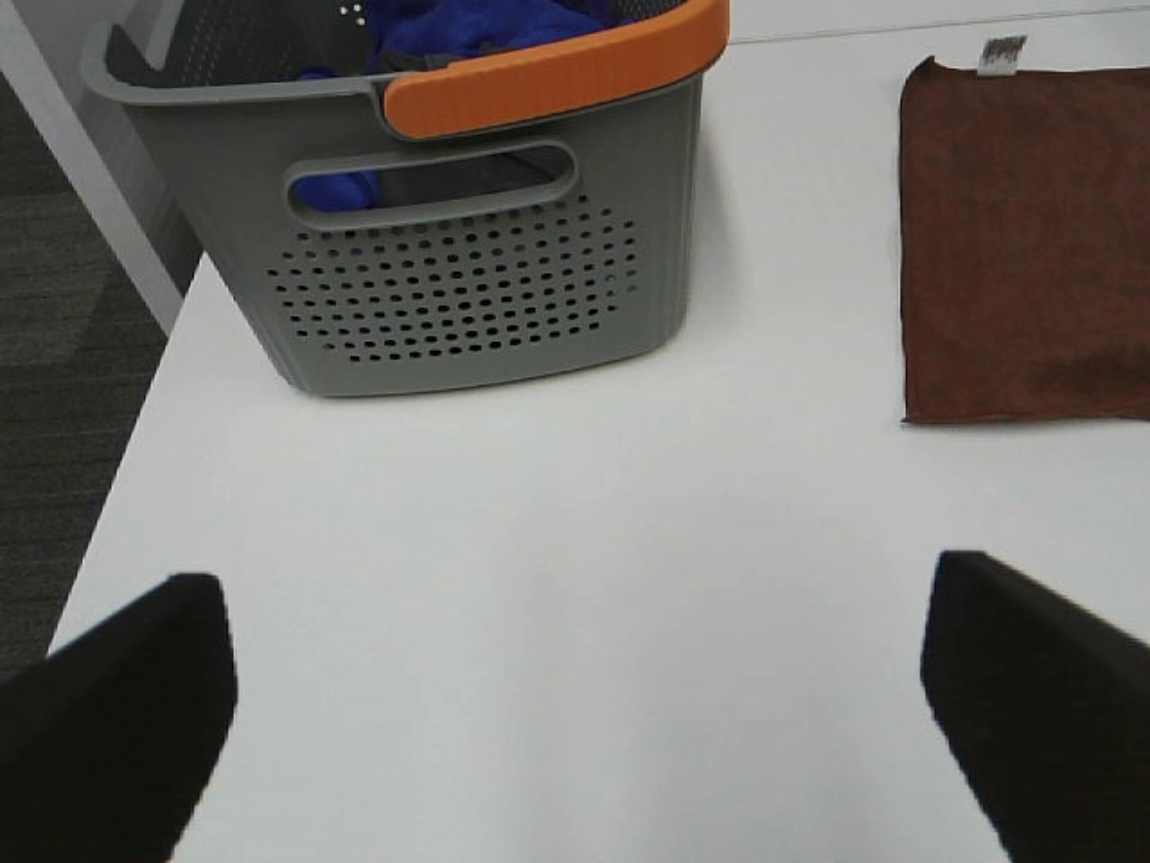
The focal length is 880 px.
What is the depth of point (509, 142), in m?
0.35
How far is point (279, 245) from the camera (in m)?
0.39
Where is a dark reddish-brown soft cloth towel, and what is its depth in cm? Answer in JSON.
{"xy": [1025, 166], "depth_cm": 56.3}
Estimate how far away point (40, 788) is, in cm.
8.0
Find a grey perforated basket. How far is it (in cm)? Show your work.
Pixel: (552, 277)
Opposite edges: (176, 197), (690, 197)
Size in pixels = 690 - 176 = 514 px
True size ≈ 22.5 cm
Distance from the camera = focal length × true size / size in pixels = 880 × 22.5 / 514 = 38.5 cm
